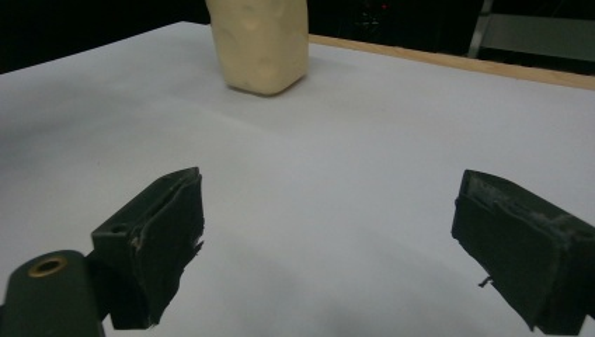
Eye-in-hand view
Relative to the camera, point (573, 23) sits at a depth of 121.9 centimetres.
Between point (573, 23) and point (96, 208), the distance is 171.5 centimetres.
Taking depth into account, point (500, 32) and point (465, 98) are 142.3 centimetres apart.
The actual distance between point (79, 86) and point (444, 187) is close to 44.1 centimetres.
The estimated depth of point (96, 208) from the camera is 21.5 centimetres.
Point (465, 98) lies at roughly 30.5 centimetres from the camera.
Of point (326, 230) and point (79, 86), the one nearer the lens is point (326, 230).
